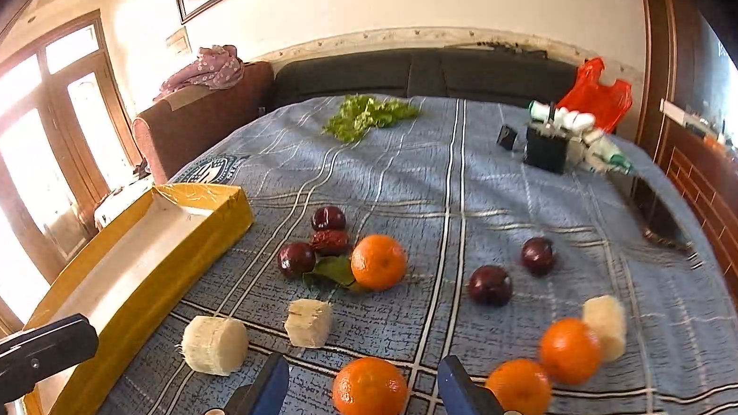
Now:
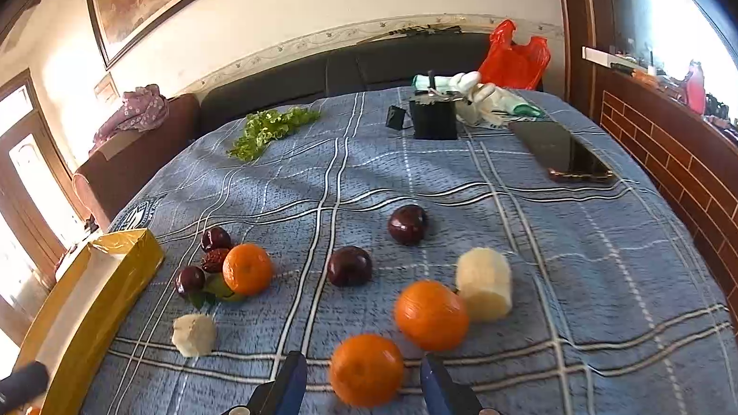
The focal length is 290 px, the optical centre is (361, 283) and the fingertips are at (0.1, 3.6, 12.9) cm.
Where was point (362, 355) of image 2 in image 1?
[527, 379]
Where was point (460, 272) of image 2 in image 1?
[588, 313]
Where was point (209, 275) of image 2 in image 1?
[321, 257]
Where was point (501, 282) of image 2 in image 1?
[622, 330]
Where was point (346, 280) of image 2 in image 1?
[487, 299]
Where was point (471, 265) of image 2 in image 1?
[603, 311]
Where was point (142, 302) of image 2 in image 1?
[221, 268]
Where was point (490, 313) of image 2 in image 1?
[608, 357]
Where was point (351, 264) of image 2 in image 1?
[495, 284]
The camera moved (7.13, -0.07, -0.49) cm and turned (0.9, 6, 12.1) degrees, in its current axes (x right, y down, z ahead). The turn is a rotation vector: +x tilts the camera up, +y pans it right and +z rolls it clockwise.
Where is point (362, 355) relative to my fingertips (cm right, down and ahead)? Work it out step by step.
Same point in image 1: (527, 379)
Lens distortion: too large to triangulate
Depth ≈ 12.4 cm
Right of the camera = (x − centre x) × depth / focal length = (362 − 361) × 12.4 / 290 = 0.0 cm
Down from the camera = (y − centre y) × depth / focal length = (355 − 283) × 12.4 / 290 = 3.1 cm
Offset = (right, down, depth) − fingertips = (0.0, 3.1, 12.4) − (0.1, 3.6, 12.9) = (-0.1, -0.5, -0.5) cm
Is that point where the fingertips would close? yes
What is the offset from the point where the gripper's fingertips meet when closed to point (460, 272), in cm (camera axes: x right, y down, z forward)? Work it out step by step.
Same point in image 1: (588, 313)
Lens distortion: too large to triangulate
Depth ≈ 15.6 cm
Right of the camera ≈ 5.5 cm
Down from the camera ≈ -0.6 cm
Offset = (right, down, depth) − fingertips = (5.5, -0.6, 15.6) − (0.1, 3.6, 12.9) = (5.4, -4.2, 2.7) cm
Is that point where the fingertips would close? no
